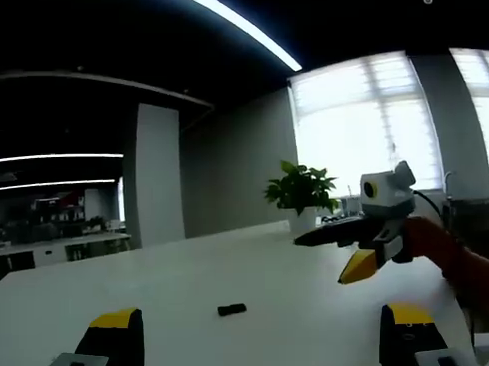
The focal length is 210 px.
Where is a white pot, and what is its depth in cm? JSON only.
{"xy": [303, 223], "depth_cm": 98.5}
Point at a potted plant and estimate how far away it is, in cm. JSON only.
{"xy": [301, 191], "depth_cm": 95.7}
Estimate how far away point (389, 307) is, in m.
0.085
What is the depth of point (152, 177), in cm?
230.5
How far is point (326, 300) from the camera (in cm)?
29.0
